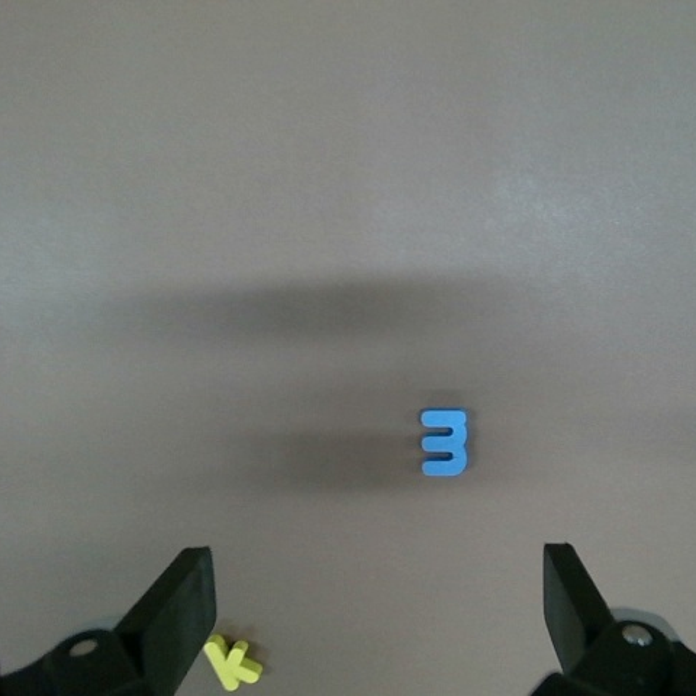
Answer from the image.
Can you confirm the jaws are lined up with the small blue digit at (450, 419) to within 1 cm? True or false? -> False
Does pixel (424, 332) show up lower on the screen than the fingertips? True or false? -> False
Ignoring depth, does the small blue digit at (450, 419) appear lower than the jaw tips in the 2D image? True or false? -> False
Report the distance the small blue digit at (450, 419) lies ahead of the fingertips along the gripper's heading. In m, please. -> 0.138 m
